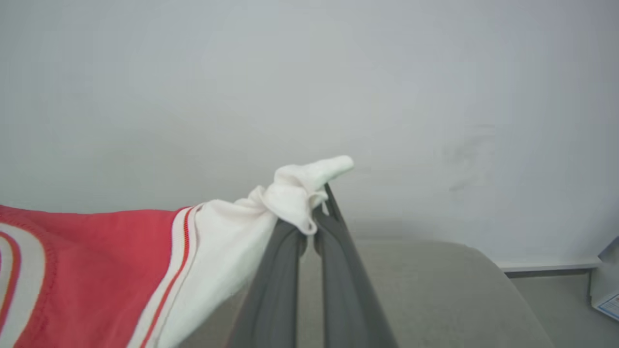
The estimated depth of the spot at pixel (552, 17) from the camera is 13 inches.
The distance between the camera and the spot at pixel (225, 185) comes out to 21 inches.
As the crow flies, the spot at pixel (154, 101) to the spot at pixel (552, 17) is 26 inches.
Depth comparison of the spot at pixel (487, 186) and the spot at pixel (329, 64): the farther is the spot at pixel (487, 186).
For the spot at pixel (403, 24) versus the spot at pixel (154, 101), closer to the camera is the spot at pixel (403, 24).
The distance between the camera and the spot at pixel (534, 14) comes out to 13 inches.
